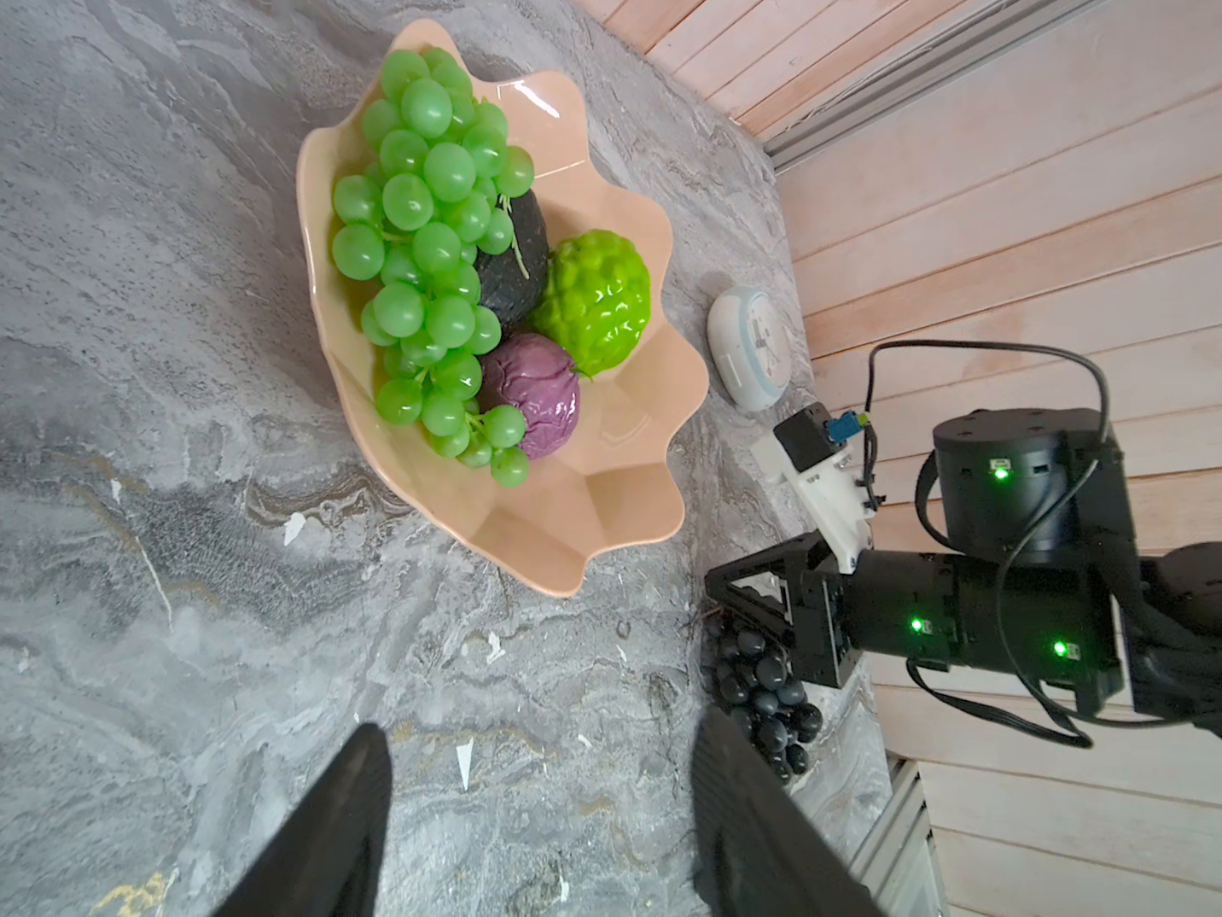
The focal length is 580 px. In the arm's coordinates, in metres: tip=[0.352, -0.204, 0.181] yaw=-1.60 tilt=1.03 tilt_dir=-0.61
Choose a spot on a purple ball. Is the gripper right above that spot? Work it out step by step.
Purple ball: at (532, 377)
Spot straight below the gripper: (223, 689)
Gap right in the image ≈ 0.096 m
Gap up in the image ≈ 0.123 m
Image right, in the arm's axes = (cos(yaw), sin(yaw)) = (cos(-1.60), sin(-1.60)) = (-0.029, -1.000)
Image up, in the arm's axes = (-sin(yaw), cos(yaw)) = (1.000, -0.029)
Move = gap right × image right + gap up × image up = 0.096 × (-0.029, -1.000) + 0.123 × (1.000, -0.029) = (0.120, -0.100) m
Target = tip + move = (0.352, -0.204) + (0.120, -0.100) = (0.472, -0.304) m
Distance to move = √(0.120² + (-0.100)²) = 0.156 m
Lined up (within 0.02 m)? 0.156 ≥ 0.02, so no
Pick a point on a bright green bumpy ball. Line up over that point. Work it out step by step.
Bright green bumpy ball: at (594, 306)
Spot straight below the gripper: (223, 689)
Gap right in the image ≈ 0.124 m
Gap up in the image ≈ 0.162 m
Image right, in the arm's axes = (cos(yaw), sin(yaw)) = (cos(-1.60), sin(-1.60)) = (-0.029, -1.000)
Image up, in the arm's axes = (-sin(yaw), cos(yaw)) = (1.000, -0.029)
Move = gap right × image right + gap up × image up = 0.124 × (-0.029, -1.000) + 0.162 × (1.000, -0.029) = (0.158, -0.129) m
Target = tip + move = (0.352, -0.204) + (0.158, -0.129) = (0.510, -0.333) m
Distance to move = √(0.158² + (-0.129)²) = 0.204 m
Already lined up (within 0.02 m)? 0.204 ≥ 0.02, so no
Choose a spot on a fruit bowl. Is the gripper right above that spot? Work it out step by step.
Fruit bowl: at (599, 499)
Spot straight below the gripper: (223, 689)
Gap right in the image ≈ 0.164 m
Gap up in the image ≈ 0.081 m
Image right, in the arm's axes = (cos(yaw), sin(yaw)) = (cos(-1.60), sin(-1.60)) = (-0.029, -1.000)
Image up, in the arm's axes = (-sin(yaw), cos(yaw)) = (1.000, -0.029)
Move = gap right × image right + gap up × image up = 0.164 × (-0.029, -1.000) + 0.081 × (1.000, -0.029) = (0.076, -0.166) m
Target = tip + move = (0.352, -0.204) + (0.076, -0.166) = (0.428, -0.370) m
Distance to move = √(0.076² + (-0.166)²) = 0.183 m
Lined up (within 0.02 m)? 0.183 ≥ 0.02, so no
